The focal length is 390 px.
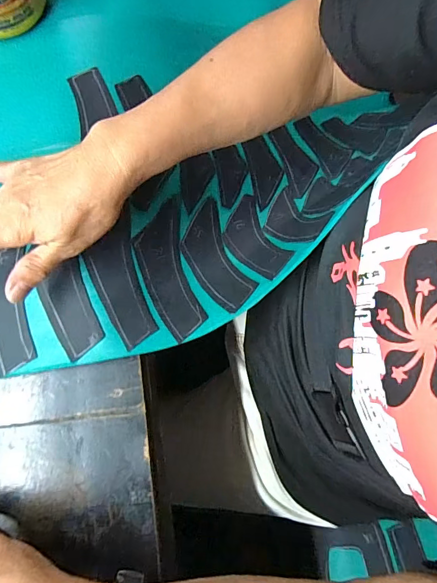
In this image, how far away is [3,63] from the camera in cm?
36.6

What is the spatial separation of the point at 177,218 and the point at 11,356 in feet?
0.608

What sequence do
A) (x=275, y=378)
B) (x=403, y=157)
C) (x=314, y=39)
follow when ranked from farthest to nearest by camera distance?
(x=275, y=378), (x=314, y=39), (x=403, y=157)

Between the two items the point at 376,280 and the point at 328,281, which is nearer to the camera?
the point at 376,280

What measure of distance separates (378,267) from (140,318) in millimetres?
186

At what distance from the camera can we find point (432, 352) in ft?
0.673

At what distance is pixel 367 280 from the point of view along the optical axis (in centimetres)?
24.1

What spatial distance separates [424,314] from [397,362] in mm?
30

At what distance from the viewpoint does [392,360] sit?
0.221m

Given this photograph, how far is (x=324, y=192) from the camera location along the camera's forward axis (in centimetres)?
39.3

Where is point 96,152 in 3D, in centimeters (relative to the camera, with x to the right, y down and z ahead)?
(-8.7, -10.0, 27.0)

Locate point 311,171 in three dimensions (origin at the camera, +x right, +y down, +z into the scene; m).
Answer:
(0.107, -0.141, 0.442)

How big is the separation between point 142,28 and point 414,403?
1.418ft

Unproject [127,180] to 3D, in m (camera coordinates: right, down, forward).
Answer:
(-0.066, -0.082, 0.276)

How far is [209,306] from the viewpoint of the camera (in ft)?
1.087

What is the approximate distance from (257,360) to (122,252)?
0.174 metres

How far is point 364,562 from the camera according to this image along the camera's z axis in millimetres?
494

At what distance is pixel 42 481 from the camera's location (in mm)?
306

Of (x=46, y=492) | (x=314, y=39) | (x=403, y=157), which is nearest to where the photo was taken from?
(x=403, y=157)

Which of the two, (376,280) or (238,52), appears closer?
(376,280)

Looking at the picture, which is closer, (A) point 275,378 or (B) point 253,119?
(B) point 253,119

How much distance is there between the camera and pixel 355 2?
0.797ft

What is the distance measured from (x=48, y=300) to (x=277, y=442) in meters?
0.277
